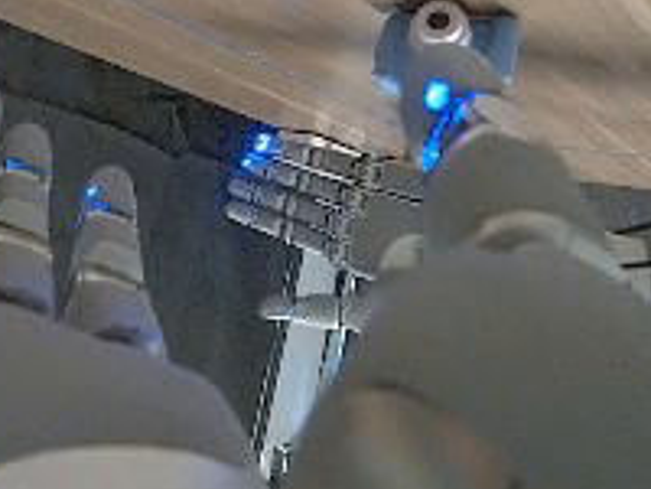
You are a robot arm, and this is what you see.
Taking point column 535, row 76 as the reference, point column 362, row 83 is farther away by 0.130 m.
Comparing point column 177, row 76 with point column 174, row 317, the object at greater depth is point column 174, row 317.
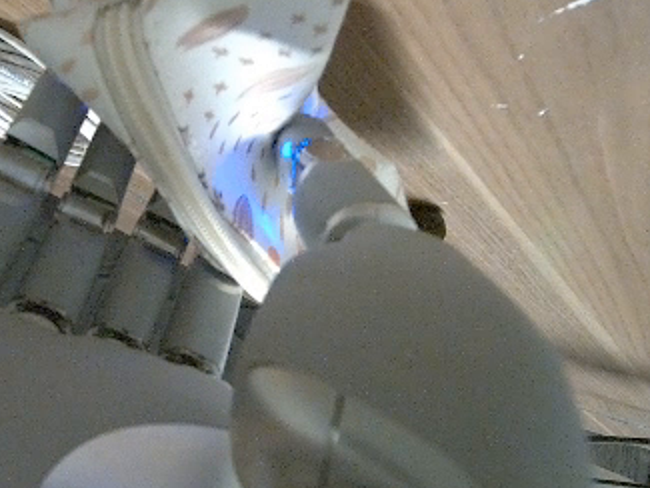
Comparing point column 515, row 173 with point column 353, row 69, the object at greater depth is point column 515, row 173.
